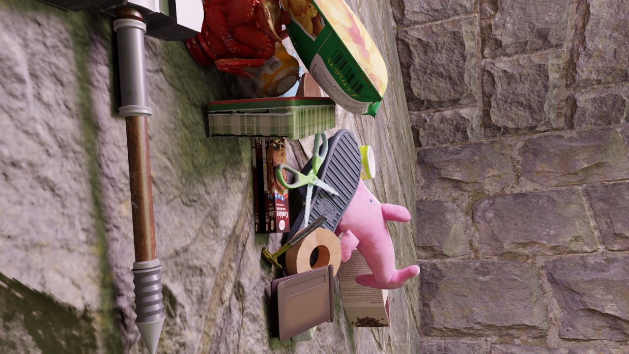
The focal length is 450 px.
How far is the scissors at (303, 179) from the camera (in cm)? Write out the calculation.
Opposite edges: (277, 164), (309, 224)
Physical span across the view ≈ 10.4 cm
Span in pixels = √((309 - 277)² + (224 - 164)²) = 68 px
Distance from the camera = focal length × physical span / span in pixels = 450 × 10.4 / 68 = 68.8 cm
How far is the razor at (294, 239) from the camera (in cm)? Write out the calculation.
Opposite edges: (323, 215), (274, 266)
Physical span across the view ≈ 10.3 cm
Span in pixels = √((323 - 274)² + (266 - 215)²) = 71 px
Distance from the camera = focal length × physical span / span in pixels = 450 × 10.3 / 71 = 65.3 cm
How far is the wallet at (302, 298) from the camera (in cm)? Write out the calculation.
Opposite edges: (332, 265), (281, 340)
Physical span across the view ≈ 13.6 cm
Span in pixels = √((332 - 281)² + (340 - 265)²) = 91 px
Distance from the camera = focal length × physical span / span in pixels = 450 × 13.6 / 91 = 67.3 cm
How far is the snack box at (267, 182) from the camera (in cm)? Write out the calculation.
Opposite edges: (268, 138), (272, 232)
Physical span across the view ≈ 13.8 cm
Span in pixels = √((272 - 268)² + (232 - 138)²) = 94 px
Distance from the camera = focal length × physical span / span in pixels = 450 × 13.8 / 94 = 66.1 cm
